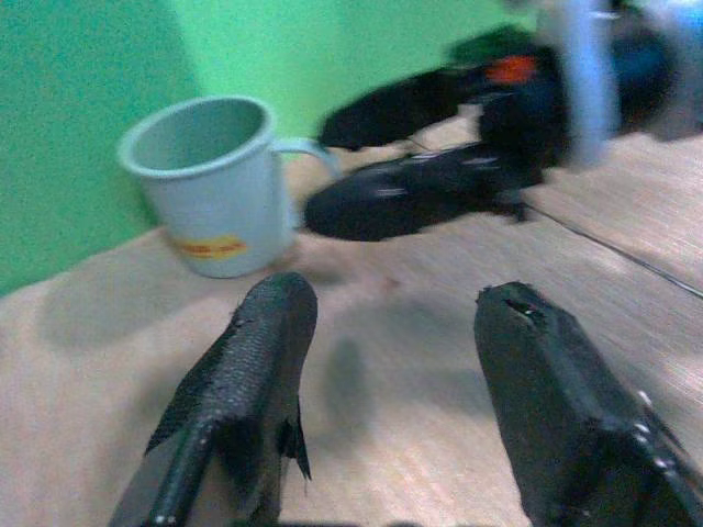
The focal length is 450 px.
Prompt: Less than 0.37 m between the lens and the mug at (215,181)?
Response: Yes

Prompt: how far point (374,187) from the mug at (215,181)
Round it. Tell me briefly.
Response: Close to 0.09 m.

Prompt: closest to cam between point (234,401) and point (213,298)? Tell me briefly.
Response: Point (234,401) is in front.

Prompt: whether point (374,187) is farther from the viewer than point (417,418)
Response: No

